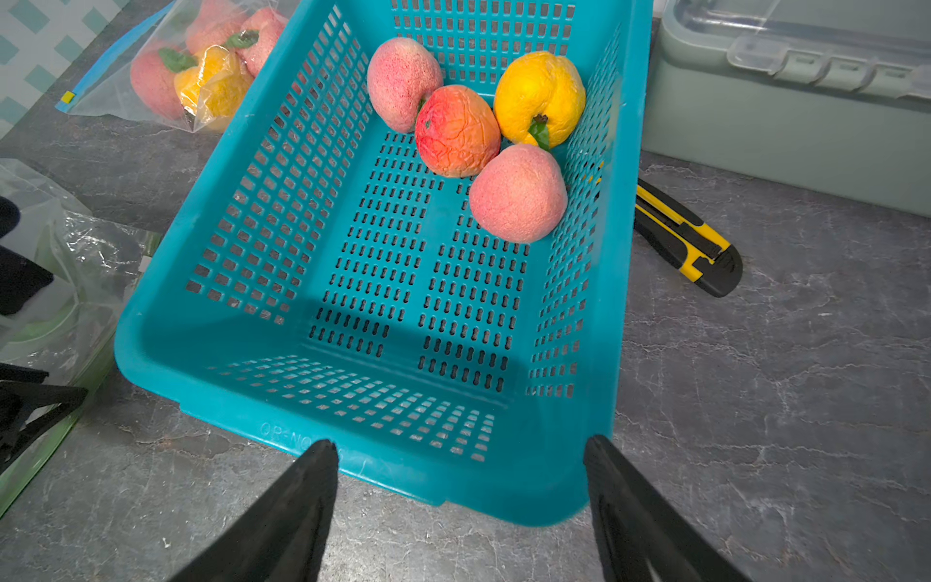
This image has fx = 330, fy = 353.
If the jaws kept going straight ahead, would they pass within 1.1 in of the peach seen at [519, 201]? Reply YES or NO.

NO

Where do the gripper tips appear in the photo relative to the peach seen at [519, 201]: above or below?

In the photo, the gripper tips are below the peach seen at [519, 201].

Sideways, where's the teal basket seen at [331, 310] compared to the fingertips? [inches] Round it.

About 4 in to the left.

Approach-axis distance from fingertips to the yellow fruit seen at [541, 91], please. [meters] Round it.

The yellow fruit seen at [541, 91] is 0.23 m ahead.

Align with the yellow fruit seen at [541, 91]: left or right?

Right, as far as I can tell.

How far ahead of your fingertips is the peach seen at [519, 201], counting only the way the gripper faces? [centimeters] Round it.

The peach seen at [519, 201] is 17 cm ahead.

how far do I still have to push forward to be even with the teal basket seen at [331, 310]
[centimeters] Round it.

The teal basket seen at [331, 310]: 18 cm.

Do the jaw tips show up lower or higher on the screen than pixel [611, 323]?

In the shot, the jaw tips appear lower than pixel [611, 323].

